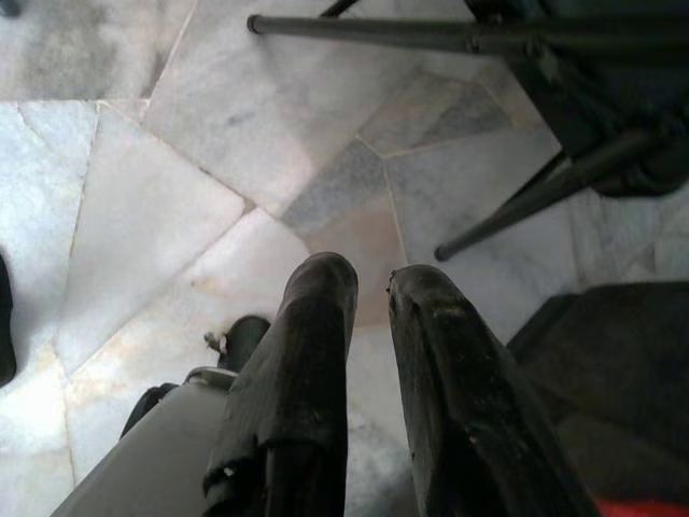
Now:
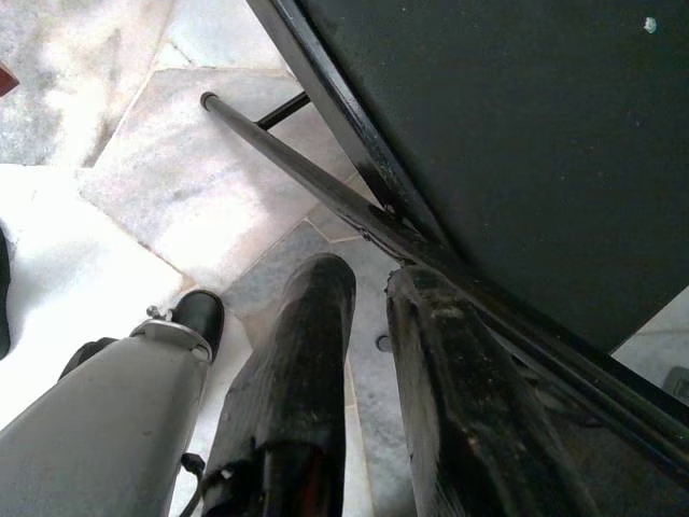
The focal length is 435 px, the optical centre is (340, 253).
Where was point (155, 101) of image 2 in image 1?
[203, 29]
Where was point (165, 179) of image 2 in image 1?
[219, 105]
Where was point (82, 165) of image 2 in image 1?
[139, 96]
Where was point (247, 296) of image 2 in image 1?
[306, 216]
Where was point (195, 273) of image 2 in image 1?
[256, 195]
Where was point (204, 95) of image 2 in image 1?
[249, 18]
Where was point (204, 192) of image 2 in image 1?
[257, 115]
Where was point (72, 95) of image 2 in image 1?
[124, 28]
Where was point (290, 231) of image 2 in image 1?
[343, 149]
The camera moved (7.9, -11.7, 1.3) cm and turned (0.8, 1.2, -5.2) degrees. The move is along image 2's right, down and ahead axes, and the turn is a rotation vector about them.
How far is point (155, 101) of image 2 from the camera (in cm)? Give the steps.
Same point in image 1: (203, 29)
Lens distortion: small
Without the rotation = (203, 29) rotated by (-0.8, -1.2, 5.2) degrees = (215, 23)
Disparity in y = 23 - 101 = -78 px
Pixels from centre = 23 - 253 = -230 px
Depth = (focal length * move down - pixels from centre * move ahead) / disparity = (435 * (-11.7) - (-230) * 1.3) / (-78) = (-5089.5 - (-299)) / (-78) = -4790.5 / (-78) = 61.4 cm
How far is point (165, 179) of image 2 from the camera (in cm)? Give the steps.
Same point in image 1: (219, 105)
Lens distortion: small
Without the rotation = (219, 105) rotated by (-0.8, -1.2, 5.2) degrees = (223, 100)
Disparity in y = 100 - 179 = -79 px
Pixels from centre = 100 - 253 = -153 px
Depth = (focal length * move down - pixels from centre * move ahead) / disparity = (435 * (-11.7) - (-153) * 1.3) / (-79) = (-5089.5 - (-198.9)) / (-79) = -4890.6 / (-79) = 61.9 cm
